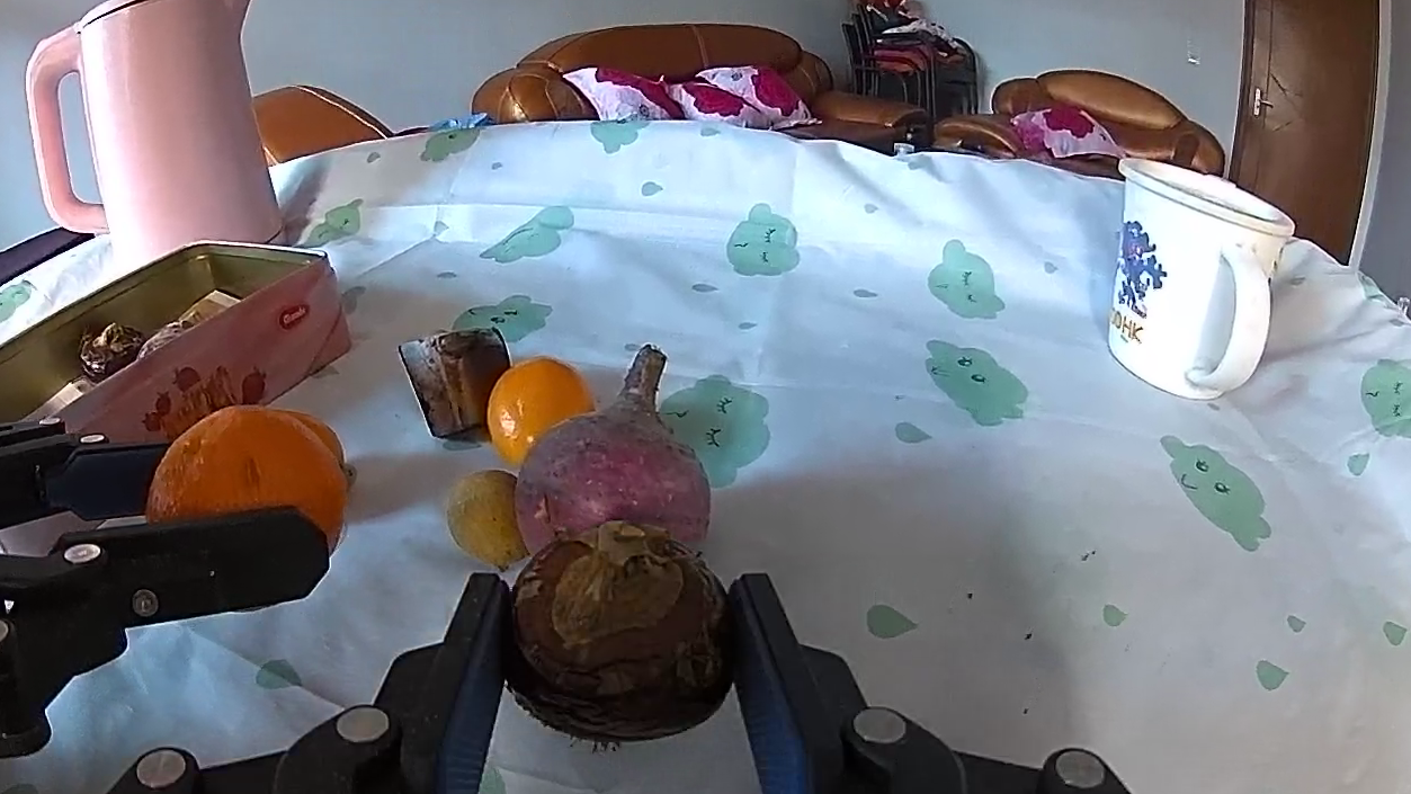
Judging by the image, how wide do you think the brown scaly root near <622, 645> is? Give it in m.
Around 0.035 metres.

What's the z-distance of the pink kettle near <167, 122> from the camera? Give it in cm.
Around 36.5 centimetres.

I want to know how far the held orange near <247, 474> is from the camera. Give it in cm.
Around 12.5 centimetres.

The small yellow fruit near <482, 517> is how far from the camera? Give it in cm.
Around 18.3 centimetres.

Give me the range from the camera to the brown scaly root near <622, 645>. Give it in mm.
Around 100 millimetres.

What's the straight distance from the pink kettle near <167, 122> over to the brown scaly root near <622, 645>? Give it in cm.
Around 46.5 centimetres.

